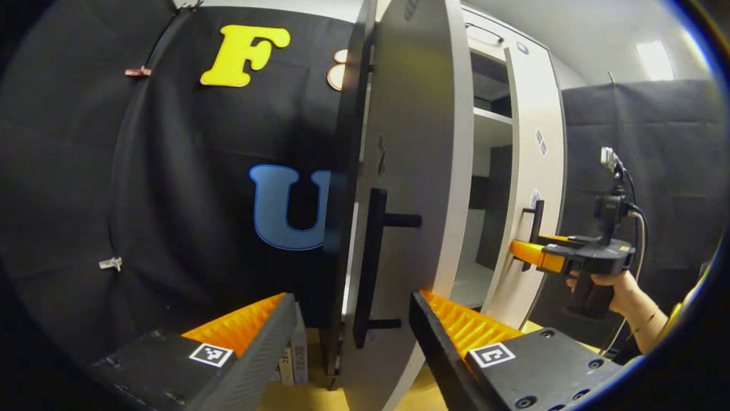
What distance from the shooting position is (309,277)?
0.852 m

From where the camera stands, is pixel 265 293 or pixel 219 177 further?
pixel 265 293

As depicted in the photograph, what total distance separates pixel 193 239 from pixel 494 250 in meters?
0.949

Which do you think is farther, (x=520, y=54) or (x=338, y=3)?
(x=338, y=3)

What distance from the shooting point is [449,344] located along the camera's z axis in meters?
0.090

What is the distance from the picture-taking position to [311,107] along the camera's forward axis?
0.773 meters

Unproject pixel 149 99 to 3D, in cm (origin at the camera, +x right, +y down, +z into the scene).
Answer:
(-66.5, -34.4, 48.3)

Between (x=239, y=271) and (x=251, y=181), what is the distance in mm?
344

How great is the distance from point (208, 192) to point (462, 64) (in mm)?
758

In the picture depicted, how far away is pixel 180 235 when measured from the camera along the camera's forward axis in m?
0.621

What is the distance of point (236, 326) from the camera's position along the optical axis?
0.100m

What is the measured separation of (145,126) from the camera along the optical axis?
0.500 m

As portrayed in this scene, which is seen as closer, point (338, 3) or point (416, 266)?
point (416, 266)

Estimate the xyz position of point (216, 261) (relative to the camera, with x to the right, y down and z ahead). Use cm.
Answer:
(-47.5, 21.8, 69.2)

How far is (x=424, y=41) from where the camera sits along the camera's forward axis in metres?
0.168

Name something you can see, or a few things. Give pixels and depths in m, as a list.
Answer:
- cabinet [491,152]: 0.747 m

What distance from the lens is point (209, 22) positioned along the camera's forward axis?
0.531 metres

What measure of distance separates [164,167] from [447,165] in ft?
2.548
